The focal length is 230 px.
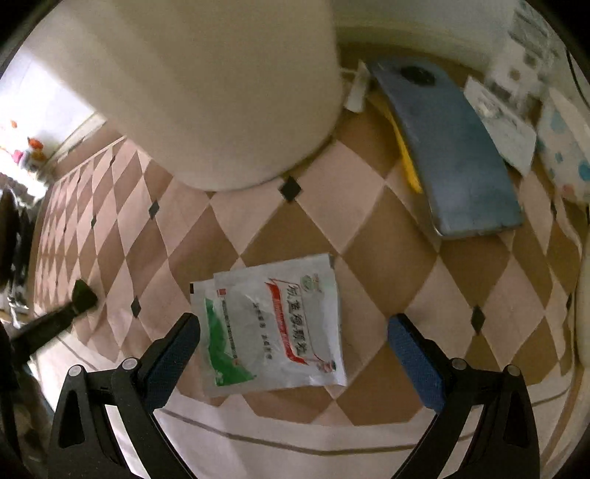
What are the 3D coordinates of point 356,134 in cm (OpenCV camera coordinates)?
(4.5, -8.4, 14.7)

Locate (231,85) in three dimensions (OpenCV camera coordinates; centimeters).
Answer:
(-2.8, -7.3, 8.0)

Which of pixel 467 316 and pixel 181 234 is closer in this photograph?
pixel 467 316

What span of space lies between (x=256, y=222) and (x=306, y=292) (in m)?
0.06

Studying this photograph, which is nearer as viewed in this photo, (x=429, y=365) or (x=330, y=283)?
(x=429, y=365)

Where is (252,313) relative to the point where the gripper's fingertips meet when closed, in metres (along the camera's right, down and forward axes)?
(-0.027, 0.003, 0.008)

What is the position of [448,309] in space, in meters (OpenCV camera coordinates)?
(0.093, 0.036, 0.111)

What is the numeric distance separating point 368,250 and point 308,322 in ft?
0.18

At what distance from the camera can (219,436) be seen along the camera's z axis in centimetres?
12.2

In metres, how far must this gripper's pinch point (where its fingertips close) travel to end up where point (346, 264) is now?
0.04

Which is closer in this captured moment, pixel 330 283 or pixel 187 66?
pixel 187 66

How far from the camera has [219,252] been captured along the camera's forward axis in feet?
0.50

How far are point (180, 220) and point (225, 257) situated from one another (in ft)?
0.18

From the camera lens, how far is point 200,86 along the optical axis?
0.237ft

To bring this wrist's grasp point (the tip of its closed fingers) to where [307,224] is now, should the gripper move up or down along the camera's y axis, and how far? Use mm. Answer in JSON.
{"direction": "up", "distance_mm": 52}

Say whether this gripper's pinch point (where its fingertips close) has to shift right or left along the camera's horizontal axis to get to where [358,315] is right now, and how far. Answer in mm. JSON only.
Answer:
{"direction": "right", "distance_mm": 36}

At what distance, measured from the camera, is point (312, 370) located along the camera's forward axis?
0.392ft

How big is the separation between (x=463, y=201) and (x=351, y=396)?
0.430ft

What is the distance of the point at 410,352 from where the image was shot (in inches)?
3.29

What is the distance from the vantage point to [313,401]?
115 millimetres

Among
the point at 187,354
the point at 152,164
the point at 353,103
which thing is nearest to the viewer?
the point at 187,354

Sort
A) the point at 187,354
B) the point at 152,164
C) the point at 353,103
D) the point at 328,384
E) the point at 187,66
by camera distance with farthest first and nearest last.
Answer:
1. the point at 152,164
2. the point at 353,103
3. the point at 328,384
4. the point at 187,354
5. the point at 187,66

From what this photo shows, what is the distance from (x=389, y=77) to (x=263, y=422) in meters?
0.26

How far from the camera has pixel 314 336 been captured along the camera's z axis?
0.12m

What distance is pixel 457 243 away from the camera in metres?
0.12

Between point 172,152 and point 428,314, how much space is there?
0.17 metres

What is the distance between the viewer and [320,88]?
0.384 ft
